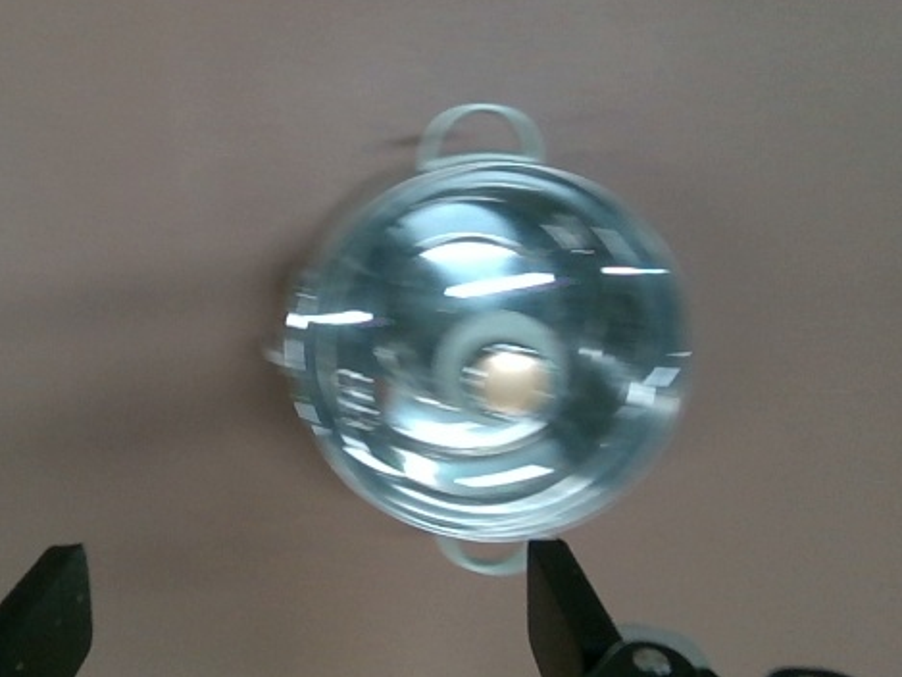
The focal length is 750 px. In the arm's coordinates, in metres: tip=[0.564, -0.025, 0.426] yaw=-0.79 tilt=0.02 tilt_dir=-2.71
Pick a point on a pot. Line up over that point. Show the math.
Pot: at (495, 366)
Going straight down, the gripper lands at: (340, 306)
Offset right in the image ~ 0.087 m
Offset up in the image ~ -0.020 m
Image right, in the arm's axes = (cos(yaw), sin(yaw)) = (cos(-0.79), sin(-0.79)) = (0.704, -0.710)
Image up, in the arm's axes = (-sin(yaw), cos(yaw)) = (0.710, 0.704)
Move = offset right * image right + offset up * image up = 0.087 * (0.704, -0.710) + (-0.020) * (0.710, 0.704) = (0.047, -0.076) m
New position = tip + move = (0.564, -0.025) + (0.047, -0.076) = (0.611, -0.101) m
Length of the move = sqrt(0.047**2 + (-0.076)**2) = 0.089 m
Already lined up (within 0.02 m)? 0.089 >= 0.02, so no
